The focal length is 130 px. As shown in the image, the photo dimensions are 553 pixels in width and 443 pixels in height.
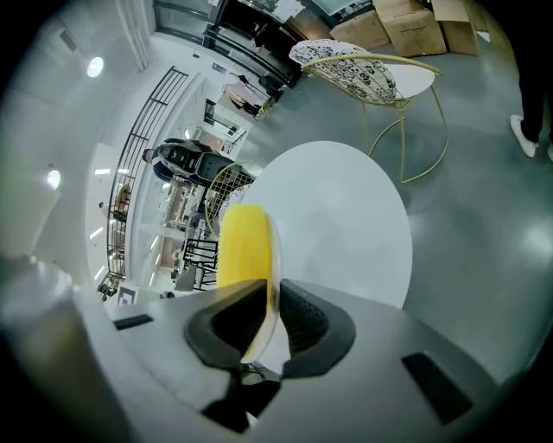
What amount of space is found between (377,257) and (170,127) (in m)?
5.17

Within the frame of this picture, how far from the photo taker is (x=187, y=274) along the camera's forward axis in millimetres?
1619

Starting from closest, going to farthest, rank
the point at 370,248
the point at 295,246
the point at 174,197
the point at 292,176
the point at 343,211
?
the point at 370,248, the point at 343,211, the point at 295,246, the point at 292,176, the point at 174,197

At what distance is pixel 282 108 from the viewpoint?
94.63 inches

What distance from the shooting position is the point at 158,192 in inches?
132.15

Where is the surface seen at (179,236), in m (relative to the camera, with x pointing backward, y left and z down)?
(-3.802, 3.265, 0.588)

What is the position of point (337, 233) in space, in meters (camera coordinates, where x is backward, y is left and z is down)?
(-0.167, -0.083, 0.019)

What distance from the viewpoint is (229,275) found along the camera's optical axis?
113mm

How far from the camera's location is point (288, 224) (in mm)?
252

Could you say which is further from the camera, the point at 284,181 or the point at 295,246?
the point at 284,181

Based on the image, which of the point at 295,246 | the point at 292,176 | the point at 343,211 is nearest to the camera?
the point at 343,211

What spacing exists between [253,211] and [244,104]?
4665mm

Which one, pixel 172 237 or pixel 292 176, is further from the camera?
pixel 172 237

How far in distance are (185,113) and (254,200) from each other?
5.36 m

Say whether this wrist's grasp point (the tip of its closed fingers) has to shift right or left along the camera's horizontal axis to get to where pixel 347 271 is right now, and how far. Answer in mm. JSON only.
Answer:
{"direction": "right", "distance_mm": 94}

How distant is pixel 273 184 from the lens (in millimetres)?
333

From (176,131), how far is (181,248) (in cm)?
400.1

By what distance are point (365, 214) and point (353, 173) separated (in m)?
0.06

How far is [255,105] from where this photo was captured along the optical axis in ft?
10.41

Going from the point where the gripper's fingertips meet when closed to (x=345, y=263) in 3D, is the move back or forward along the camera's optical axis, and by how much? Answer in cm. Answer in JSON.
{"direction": "forward", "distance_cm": 4.0}

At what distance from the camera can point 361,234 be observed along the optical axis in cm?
14.0

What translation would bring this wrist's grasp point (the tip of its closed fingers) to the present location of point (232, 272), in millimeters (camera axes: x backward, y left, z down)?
(-6, 34, -3)

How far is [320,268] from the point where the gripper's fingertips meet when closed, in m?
0.10

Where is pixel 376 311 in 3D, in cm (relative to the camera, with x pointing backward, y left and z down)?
(-5.1, -5.3, 4.9)

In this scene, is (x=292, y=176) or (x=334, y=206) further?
(x=292, y=176)

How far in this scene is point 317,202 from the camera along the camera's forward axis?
20.9 cm

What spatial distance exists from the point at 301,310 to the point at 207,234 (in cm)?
390.5
